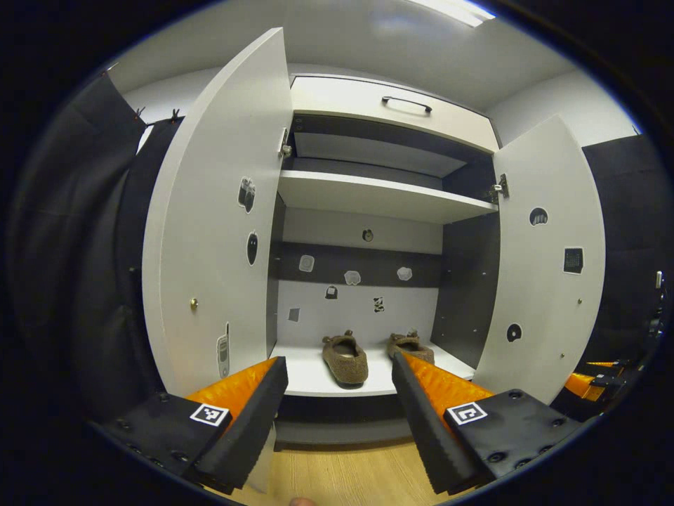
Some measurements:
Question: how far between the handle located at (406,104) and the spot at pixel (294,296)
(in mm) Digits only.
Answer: 658

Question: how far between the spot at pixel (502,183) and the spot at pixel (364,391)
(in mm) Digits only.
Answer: 607

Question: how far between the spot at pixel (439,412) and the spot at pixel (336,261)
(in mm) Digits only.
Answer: 583

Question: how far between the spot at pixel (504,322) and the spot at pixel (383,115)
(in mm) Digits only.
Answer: 577

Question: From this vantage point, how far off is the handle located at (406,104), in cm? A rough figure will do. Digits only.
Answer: 41

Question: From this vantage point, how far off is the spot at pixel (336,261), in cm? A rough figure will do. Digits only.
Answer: 65

